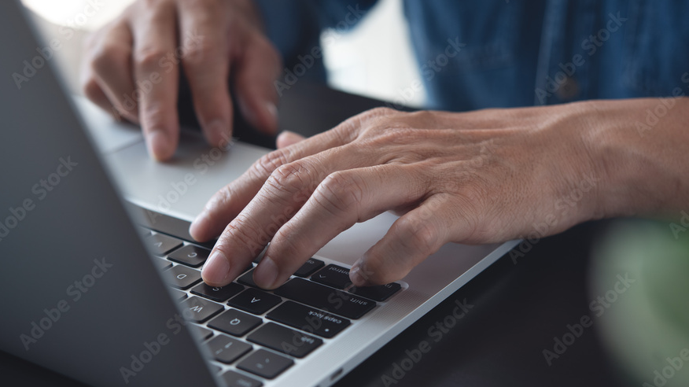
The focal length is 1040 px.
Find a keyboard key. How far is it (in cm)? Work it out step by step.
Location: (325, 298)
Edges: (278, 287), (370, 310)
Size in pixels = √((370 − 278)² + (310 − 287)²) = 95 px
Actual size ≈ 4.0 cm
Distance = focal length × actual size / size in pixels = 1040 × 4.0 / 95 = 43.8 cm
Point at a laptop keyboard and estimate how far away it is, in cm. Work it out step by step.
Location: (256, 311)
Edges: (147, 248), (343, 330)
Size in pixels = √((343 − 147)² + (330 − 248)²) = 212 px
Actual size ≈ 8.9 cm
Distance = focal length × actual size / size in pixels = 1040 × 8.9 / 212 = 43.7 cm
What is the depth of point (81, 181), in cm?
33.5
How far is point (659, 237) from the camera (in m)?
0.503
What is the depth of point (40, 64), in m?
0.327
